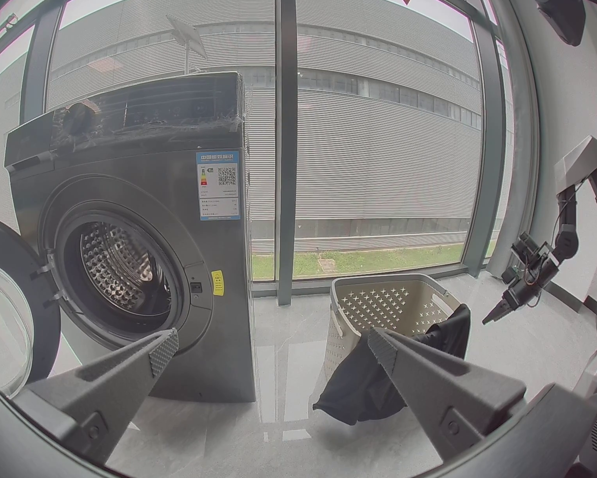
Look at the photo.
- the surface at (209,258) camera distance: 0.336 meters
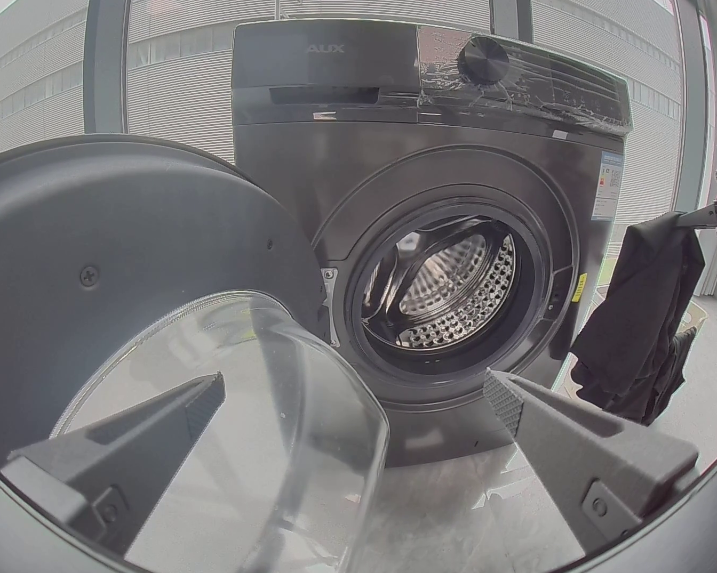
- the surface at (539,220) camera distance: 0.361 meters
